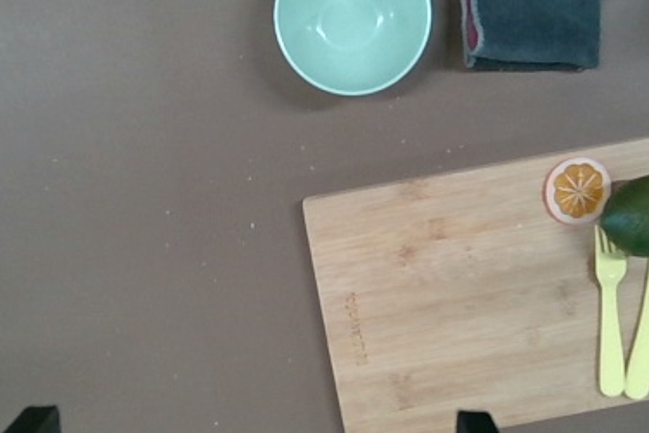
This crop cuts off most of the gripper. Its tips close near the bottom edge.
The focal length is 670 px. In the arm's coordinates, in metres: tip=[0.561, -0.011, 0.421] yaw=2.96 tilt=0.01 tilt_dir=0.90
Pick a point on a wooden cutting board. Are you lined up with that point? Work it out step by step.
Wooden cutting board: pixel (461, 293)
Spot straight below the gripper: (294, 191)
Gap right in the image ≈ 0.144 m
Gap up in the image ≈ -0.091 m
Image right, in the arm's axes = (cos(yaw), sin(yaw)) = (cos(2.96), sin(2.96)) = (-0.984, 0.181)
Image up, in the arm's axes = (-sin(yaw), cos(yaw)) = (-0.181, -0.984)
Move = gap right · image right + gap up · image up = 0.144 · (-0.984, 0.181) + (-0.091) · (-0.181, -0.984) = (-0.125, 0.116) m
New position = tip + move = (0.561, -0.011) + (-0.125, 0.116) = (0.436, 0.105) m
Length of the move = √((-0.125)² + 0.116²) = 0.171 m
Lined up (within 0.02 m)? 0.171 ≥ 0.02, so no
